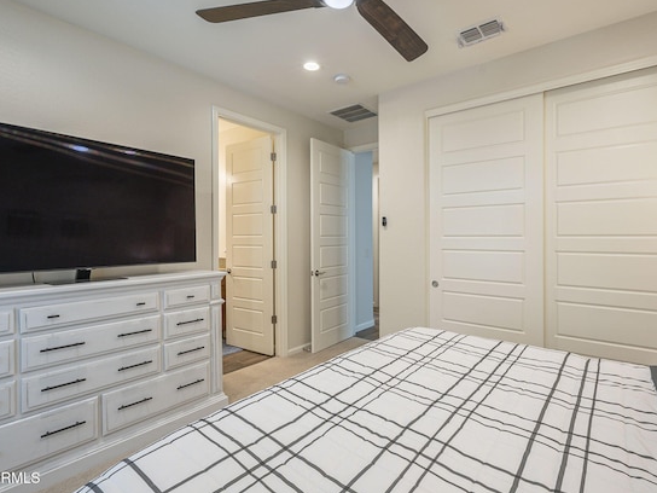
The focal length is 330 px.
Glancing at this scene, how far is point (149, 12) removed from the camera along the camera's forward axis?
6.90 ft

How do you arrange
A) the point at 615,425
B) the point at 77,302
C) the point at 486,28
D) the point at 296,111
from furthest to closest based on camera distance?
the point at 296,111 > the point at 486,28 > the point at 77,302 > the point at 615,425

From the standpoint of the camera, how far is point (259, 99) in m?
3.37

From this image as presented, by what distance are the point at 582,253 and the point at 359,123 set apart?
9.27ft

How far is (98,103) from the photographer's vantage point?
2312 millimetres

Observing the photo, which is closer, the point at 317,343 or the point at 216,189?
the point at 216,189

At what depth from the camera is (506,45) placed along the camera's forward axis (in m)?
2.46

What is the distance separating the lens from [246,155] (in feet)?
12.5

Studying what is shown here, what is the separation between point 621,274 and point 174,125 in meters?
3.48

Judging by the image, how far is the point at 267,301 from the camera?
369 centimetres

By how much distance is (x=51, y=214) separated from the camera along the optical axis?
1922 millimetres

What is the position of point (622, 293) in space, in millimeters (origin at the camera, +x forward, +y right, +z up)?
(2239, 2030, -320)

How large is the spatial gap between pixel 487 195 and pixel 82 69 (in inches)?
121

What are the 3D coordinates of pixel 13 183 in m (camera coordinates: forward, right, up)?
(1.80, -1.64, 0.33)

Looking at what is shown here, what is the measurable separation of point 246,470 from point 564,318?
2563mm

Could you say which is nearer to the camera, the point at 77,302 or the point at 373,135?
the point at 77,302

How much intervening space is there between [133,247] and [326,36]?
1956mm

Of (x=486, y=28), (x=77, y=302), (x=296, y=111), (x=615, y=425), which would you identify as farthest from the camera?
(x=296, y=111)

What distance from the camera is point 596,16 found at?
6.94 ft

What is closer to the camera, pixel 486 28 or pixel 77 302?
pixel 77 302

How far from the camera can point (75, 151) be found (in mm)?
2003

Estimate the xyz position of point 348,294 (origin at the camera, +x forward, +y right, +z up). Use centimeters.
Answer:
(425, 26, -61)

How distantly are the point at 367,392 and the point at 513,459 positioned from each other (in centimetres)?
51
